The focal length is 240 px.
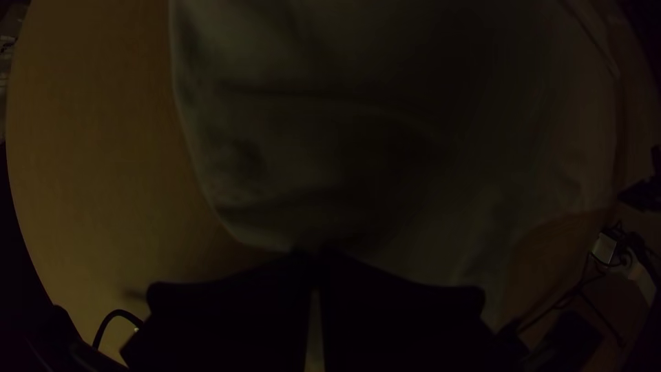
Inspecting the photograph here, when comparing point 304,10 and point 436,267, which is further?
point 436,267

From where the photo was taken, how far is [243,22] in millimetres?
94

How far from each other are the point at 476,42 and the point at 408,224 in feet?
0.419

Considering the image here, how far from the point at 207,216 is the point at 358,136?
3.57 inches

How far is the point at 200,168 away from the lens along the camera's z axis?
0.114 metres

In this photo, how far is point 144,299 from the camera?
0.432 ft

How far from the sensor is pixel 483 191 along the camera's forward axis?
13.0 cm

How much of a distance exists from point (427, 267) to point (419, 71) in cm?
11.1

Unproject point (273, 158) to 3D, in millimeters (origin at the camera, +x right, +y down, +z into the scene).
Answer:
(-21, -15, 116)

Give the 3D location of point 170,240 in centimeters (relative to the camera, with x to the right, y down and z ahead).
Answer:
(-8.8, 3.1, 12.2)

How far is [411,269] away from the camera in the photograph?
12.1cm

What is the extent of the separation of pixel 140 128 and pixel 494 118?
217mm

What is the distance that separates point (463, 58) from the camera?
10.7cm

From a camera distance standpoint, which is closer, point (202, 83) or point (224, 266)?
point (202, 83)

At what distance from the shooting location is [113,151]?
0.105 meters

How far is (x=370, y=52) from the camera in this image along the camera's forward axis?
4.14 inches

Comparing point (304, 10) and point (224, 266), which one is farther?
point (224, 266)

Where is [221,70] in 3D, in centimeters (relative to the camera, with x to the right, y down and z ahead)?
(-4.7, -5.9, 10.1)

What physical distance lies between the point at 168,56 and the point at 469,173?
0.189 metres

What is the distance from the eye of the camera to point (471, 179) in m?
0.127

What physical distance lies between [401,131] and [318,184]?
0.171ft
